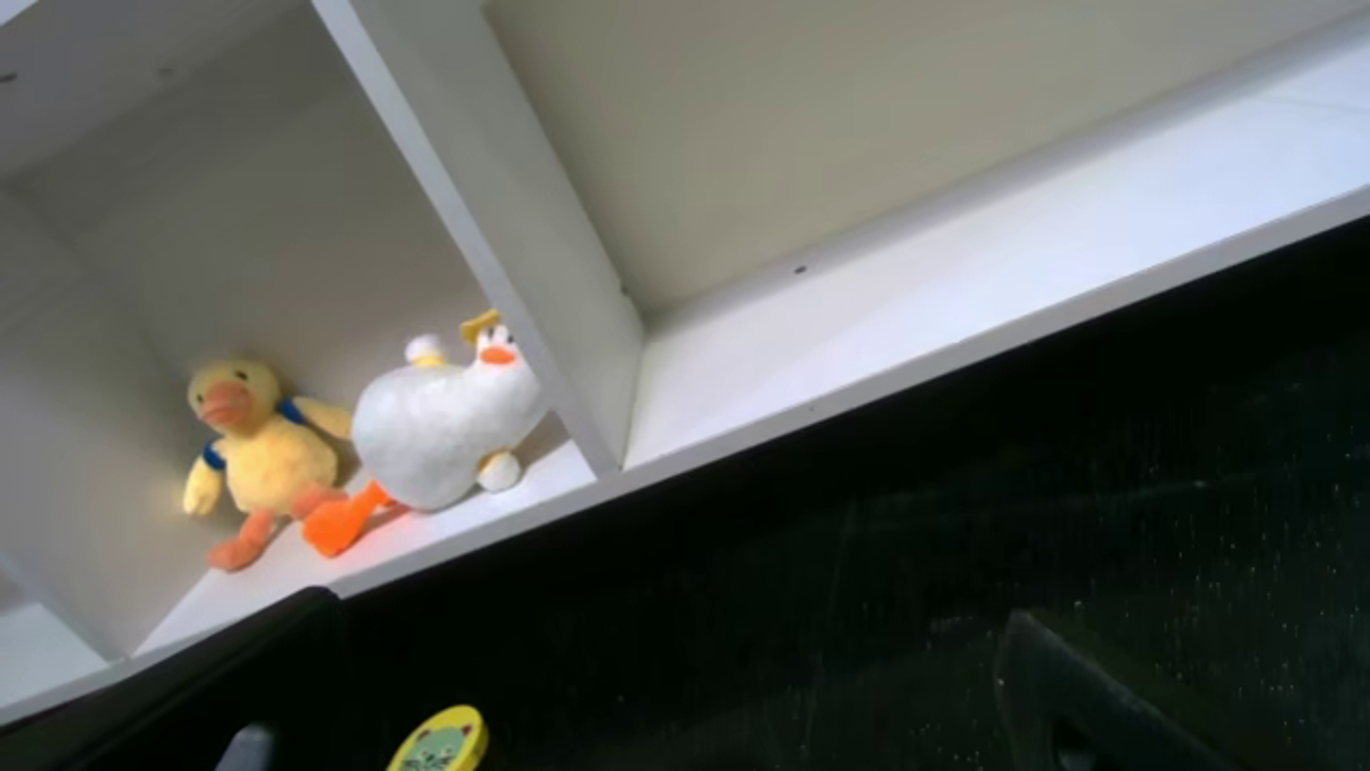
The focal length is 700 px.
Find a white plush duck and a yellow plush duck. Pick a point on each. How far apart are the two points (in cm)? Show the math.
White plush duck: at (444, 418), depth ≈ 34.6 cm
Yellow plush duck: at (272, 459), depth ≈ 44.3 cm
Offset in the image plane ≈ 14.5 cm
Depth offset = 44.3 − 34.6 = 9.7 cm
Straight-line distance = √(offset in the image plane² + depth offset²) = √(14.5² + 9.7²) = 17.4 cm
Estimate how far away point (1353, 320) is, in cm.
33.0
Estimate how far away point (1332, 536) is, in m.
0.249
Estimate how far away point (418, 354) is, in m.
0.378
